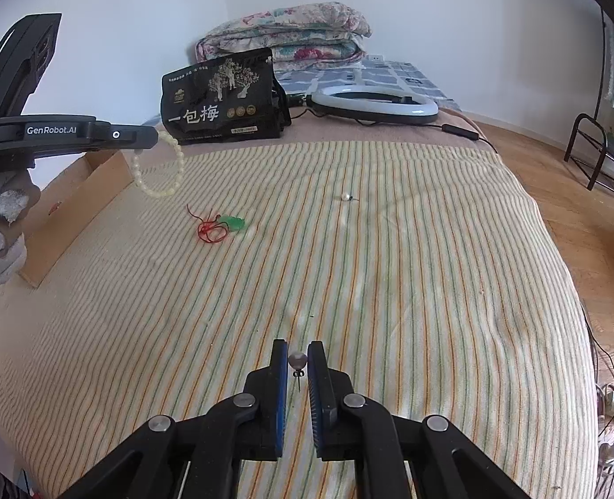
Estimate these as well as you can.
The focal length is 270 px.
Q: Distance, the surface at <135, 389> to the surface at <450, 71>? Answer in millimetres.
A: Around 1837mm
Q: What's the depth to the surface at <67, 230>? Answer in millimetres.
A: Around 282mm
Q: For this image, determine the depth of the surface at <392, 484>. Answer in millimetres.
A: Around 40mm
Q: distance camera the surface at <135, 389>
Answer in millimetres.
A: Around 152mm
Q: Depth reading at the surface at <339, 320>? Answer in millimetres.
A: Around 183mm
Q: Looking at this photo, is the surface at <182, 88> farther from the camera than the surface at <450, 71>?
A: No
